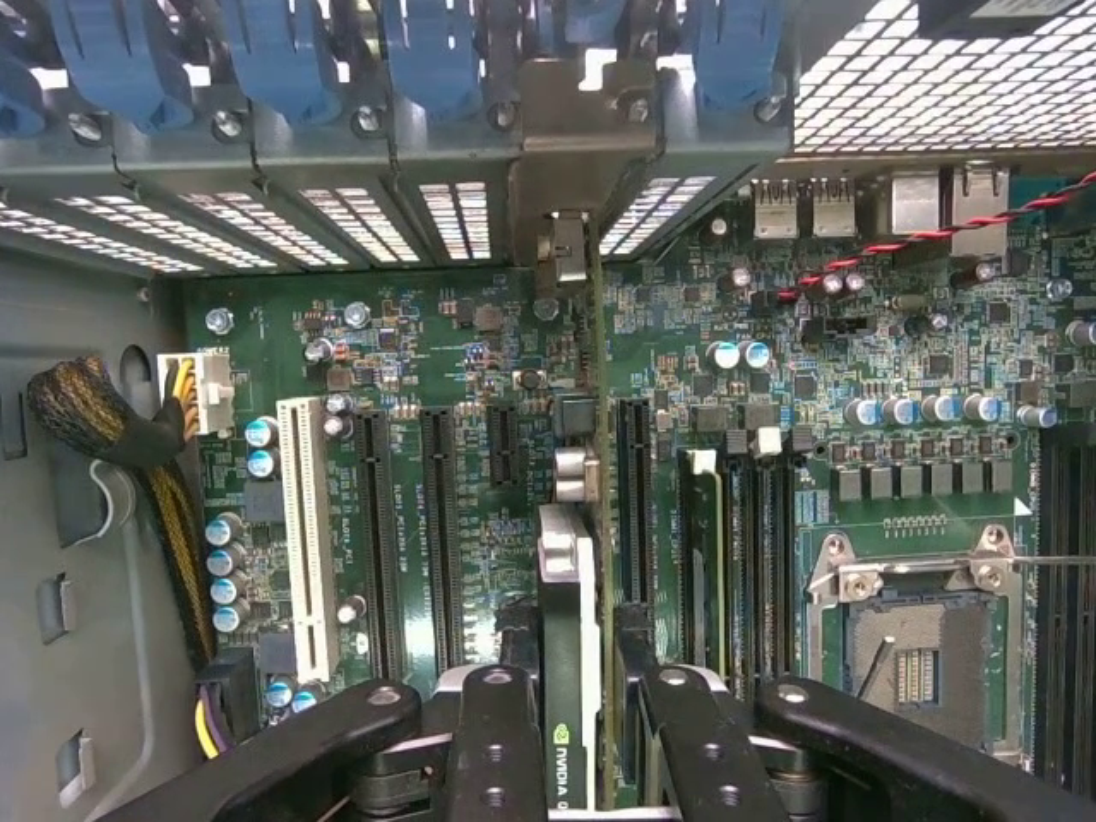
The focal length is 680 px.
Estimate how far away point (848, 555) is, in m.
0.224
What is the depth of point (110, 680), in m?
0.171
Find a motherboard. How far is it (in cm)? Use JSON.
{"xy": [827, 461], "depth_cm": 22.1}
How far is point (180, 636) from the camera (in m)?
0.205
